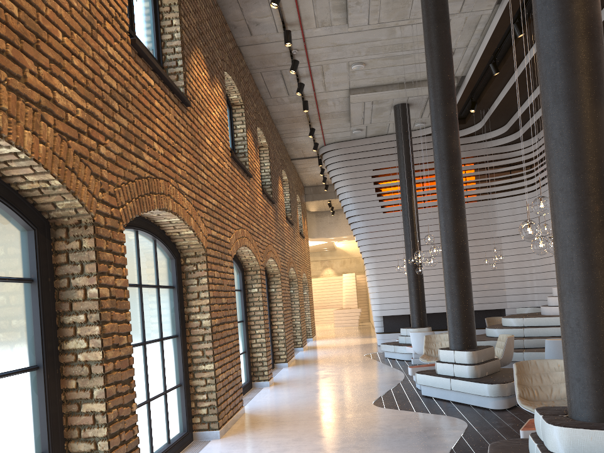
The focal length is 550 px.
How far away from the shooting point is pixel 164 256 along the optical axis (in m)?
6.24

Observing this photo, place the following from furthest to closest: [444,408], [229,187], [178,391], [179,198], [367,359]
[367,359] > [229,187] > [444,408] > [178,391] > [179,198]

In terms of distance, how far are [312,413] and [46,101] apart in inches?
215

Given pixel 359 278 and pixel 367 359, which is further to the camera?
pixel 359 278

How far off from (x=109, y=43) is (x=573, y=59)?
129 inches

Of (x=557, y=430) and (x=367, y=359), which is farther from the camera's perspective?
(x=367, y=359)

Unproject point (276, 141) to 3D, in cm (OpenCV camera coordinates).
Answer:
(-66, -221, 1483)

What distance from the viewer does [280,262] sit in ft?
43.7

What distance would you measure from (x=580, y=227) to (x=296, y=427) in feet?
14.5

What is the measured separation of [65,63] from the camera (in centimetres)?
365

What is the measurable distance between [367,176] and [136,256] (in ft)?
38.9

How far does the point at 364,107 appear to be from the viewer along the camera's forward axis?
13580 millimetres

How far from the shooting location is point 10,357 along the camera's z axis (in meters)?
3.26

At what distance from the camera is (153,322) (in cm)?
563

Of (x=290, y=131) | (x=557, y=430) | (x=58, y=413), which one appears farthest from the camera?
(x=290, y=131)

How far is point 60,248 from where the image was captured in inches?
148

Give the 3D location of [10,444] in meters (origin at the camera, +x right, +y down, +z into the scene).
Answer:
(-1.73, 1.29, 3.14)

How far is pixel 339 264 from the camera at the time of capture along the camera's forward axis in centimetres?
3714

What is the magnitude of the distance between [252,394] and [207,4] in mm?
6135

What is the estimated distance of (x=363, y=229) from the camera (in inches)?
657

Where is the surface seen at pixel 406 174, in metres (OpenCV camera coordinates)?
(2.45, -1.21, 13.28)

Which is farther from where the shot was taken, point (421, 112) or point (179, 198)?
point (421, 112)

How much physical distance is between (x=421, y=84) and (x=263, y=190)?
14.0 feet
